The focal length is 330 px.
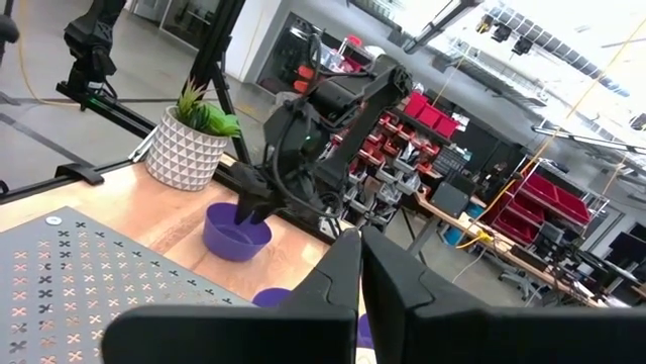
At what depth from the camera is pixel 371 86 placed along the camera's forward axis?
22.70 inches

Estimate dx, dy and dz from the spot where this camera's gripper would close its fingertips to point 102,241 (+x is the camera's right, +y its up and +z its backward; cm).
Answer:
(-17.9, -2.4, -13.5)

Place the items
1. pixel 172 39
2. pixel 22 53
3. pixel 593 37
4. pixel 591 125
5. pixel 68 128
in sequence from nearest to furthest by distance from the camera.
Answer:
pixel 68 128 → pixel 22 53 → pixel 593 37 → pixel 591 125 → pixel 172 39

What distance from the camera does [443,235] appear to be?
4.29 m

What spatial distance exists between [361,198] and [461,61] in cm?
338.7

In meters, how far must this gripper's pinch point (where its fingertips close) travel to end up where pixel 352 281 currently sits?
0.04

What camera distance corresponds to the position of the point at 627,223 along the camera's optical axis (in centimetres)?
433.6

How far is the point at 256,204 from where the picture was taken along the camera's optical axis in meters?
0.51

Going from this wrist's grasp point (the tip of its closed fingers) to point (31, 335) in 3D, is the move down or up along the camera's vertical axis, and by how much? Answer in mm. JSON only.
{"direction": "down", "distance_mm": 57}

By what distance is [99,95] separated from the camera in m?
0.77

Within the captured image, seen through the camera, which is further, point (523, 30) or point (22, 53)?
point (523, 30)

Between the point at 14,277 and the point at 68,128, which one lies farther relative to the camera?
the point at 68,128

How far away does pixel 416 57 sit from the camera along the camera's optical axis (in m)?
4.87

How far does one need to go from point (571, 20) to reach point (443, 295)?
469.3 cm

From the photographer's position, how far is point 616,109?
4.01 metres

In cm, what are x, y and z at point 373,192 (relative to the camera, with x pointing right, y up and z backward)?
(37.7, -5.8, -248.4)

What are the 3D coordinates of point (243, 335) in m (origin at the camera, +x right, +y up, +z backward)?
(-0.009, -0.016, -0.035)

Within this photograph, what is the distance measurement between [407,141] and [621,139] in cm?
388.0

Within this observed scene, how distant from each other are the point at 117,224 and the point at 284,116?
0.958 ft

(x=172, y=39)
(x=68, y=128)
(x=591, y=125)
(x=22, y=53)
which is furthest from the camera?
(x=172, y=39)

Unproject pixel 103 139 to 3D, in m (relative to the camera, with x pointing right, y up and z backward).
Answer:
(-1.626, 0.338, -2.363)

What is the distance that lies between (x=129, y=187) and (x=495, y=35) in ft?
15.49

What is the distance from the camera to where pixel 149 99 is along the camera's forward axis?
3182 millimetres

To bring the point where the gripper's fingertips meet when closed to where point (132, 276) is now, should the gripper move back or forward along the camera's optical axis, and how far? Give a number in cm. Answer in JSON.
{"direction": "forward", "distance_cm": 12.2}

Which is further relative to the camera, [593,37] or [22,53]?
[593,37]

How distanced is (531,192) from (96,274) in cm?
460.7

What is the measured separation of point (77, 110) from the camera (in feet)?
8.39
